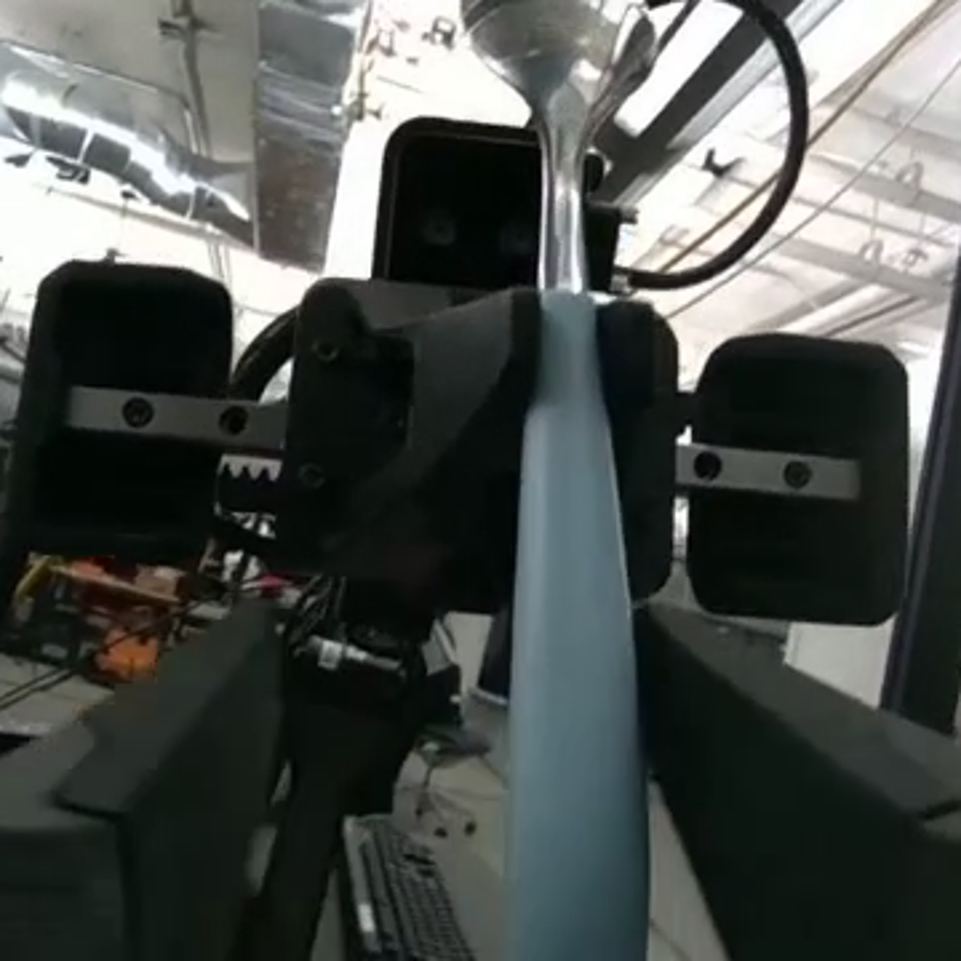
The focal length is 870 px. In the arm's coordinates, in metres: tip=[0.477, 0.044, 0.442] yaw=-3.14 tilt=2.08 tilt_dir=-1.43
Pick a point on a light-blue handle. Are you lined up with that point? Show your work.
Light-blue handle: pixel (569, 615)
Going straight down, the gripper lands at: (458, 639)
Error right in the picture ~ 0.010 m
Error up in the picture ~ -0.016 m (as if seen from straight overhead; perspective puts the point's pixel above the landing spot)
Picture right, in the arm's axes = (cos(yaw), sin(yaw)) = (cos(-3.14), sin(-3.14)) = (-1.000, -0.002)
Picture up, in the arm's axes = (-sin(yaw), cos(yaw)) = (0.002, -1.000)
Move = error right * picture right + error up * picture up = 0.010 * (-1.000, -0.002) + (-0.016) * (0.002, -1.000) = (-0.010, 0.016) m
Target = tip + move = (0.477, 0.044) + (-0.010, 0.016) = (0.467, 0.060) m
Distance to move = sqrt((-0.010)**2 + 0.016**2) = 0.019 m
Lined up (within 0.02 m)? 0.019 < 0.02, so yes
